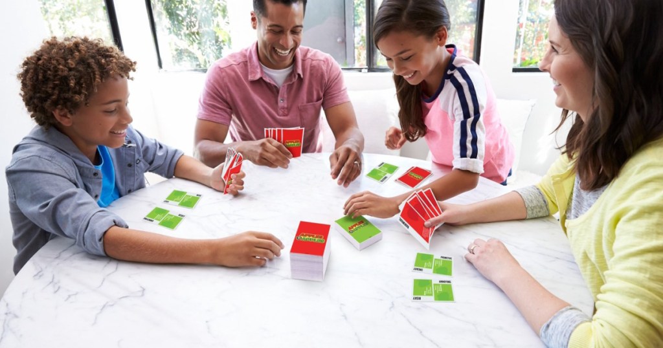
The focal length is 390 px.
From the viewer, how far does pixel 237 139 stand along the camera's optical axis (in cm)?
222

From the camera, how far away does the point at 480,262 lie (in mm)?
1021

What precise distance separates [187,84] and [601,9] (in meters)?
3.43

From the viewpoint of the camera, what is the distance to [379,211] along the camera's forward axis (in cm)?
125

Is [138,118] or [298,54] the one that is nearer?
[298,54]

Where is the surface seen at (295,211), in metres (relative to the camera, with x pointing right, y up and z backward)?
(-0.12, -0.13, -1.34)

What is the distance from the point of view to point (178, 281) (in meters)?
1.02

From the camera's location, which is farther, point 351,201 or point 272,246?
point 351,201

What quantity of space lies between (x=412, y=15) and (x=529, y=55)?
6.08 feet

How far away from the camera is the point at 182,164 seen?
163 cm

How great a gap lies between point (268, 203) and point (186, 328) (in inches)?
23.0

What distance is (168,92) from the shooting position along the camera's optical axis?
370 centimetres

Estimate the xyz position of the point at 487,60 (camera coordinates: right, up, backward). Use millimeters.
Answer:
(1082, 789, -2736)

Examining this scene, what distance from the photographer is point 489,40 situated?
2.69 metres

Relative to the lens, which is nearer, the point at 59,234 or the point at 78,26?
the point at 59,234

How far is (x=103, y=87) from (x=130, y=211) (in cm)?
43

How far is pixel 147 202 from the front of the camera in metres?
1.43

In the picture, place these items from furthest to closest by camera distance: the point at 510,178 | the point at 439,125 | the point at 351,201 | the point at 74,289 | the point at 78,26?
the point at 78,26 → the point at 510,178 → the point at 439,125 → the point at 351,201 → the point at 74,289

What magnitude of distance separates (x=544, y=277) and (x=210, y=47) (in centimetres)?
354

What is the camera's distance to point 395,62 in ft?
4.86

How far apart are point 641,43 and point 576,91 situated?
0.15m

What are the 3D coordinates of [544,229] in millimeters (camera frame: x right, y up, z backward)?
(647, -168, -1198)

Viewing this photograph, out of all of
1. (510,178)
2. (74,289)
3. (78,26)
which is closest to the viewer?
(74,289)
